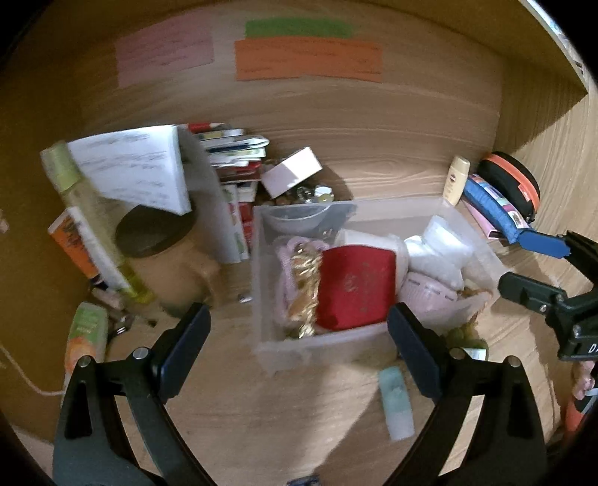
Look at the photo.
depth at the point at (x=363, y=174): 14.3 in
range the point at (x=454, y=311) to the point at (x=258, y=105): 12.8 in
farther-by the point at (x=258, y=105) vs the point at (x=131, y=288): 2.3 in
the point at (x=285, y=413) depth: 6.1 in
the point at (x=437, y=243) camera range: 8.0 in
